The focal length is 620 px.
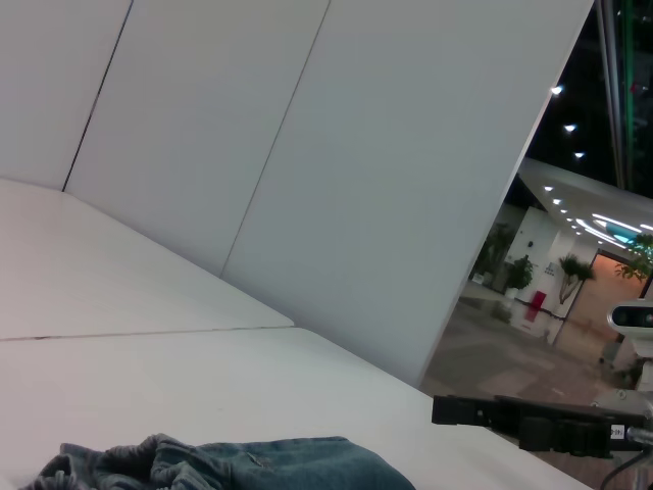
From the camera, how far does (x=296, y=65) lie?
3.188 feet

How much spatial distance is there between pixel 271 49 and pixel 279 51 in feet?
0.04

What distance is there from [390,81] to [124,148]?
0.49 metres

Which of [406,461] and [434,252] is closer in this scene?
[406,461]

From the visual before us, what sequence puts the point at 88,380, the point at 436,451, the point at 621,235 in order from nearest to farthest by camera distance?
the point at 88,380
the point at 436,451
the point at 621,235

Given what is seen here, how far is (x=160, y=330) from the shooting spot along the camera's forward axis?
65.0 cm

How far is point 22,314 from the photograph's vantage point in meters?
0.55

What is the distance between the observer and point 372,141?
910mm

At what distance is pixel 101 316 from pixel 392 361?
1.356 ft

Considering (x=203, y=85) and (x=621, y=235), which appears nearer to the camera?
(x=203, y=85)

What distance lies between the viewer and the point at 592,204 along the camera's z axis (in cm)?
453.5

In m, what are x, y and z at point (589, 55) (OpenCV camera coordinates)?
(1.708, -1.218, 3.976)

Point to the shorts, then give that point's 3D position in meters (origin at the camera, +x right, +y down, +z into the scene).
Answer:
(246, 460), at (-0.046, 0.134, 0.392)

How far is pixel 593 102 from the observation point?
4.60 m

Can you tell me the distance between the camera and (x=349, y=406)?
0.65 metres

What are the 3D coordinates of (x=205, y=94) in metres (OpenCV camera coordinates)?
(-0.189, -0.255, 1.036)

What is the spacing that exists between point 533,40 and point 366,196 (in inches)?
11.98

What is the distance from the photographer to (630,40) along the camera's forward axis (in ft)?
12.38
